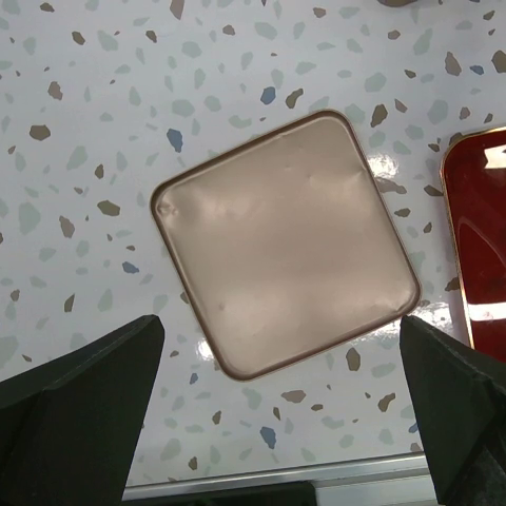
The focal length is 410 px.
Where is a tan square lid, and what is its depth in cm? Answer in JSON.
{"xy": [286, 242], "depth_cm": 35.3}
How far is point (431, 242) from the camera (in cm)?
34.9
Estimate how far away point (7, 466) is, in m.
0.07
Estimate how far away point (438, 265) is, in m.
0.35
